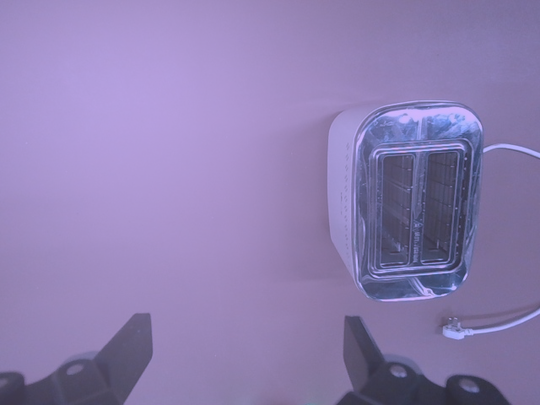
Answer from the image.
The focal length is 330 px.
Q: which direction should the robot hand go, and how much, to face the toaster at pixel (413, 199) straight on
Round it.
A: 18 cm to the right, then 4 cm up
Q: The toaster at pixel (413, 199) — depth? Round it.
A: About 39 cm
